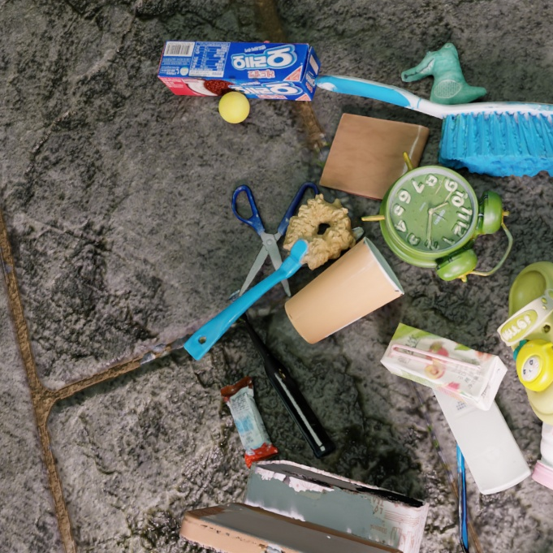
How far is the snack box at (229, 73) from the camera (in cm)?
97.4
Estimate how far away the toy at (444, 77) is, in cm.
90.7
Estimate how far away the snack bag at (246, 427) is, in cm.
87.1
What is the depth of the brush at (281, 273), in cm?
85.7
